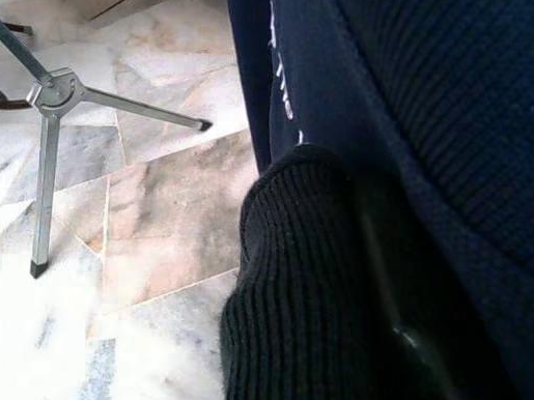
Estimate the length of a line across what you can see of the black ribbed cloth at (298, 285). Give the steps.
True size ≈ 2.0 cm
Edges: (235, 290), (369, 280)
Apparent size = √((369 - 235)² + (290 - 280)²) = 134 px
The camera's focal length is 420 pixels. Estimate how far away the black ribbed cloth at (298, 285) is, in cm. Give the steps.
Depth = focal length × true size / apparent size = 420 × 2.0 / 134 = 6.3 cm
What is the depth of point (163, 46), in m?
1.148
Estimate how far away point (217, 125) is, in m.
0.961
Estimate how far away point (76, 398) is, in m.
0.680
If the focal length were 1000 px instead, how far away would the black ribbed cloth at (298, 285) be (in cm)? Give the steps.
Depth = focal length × true size / apparent size = 1000 × 2.0 / 134 = 14.9 cm
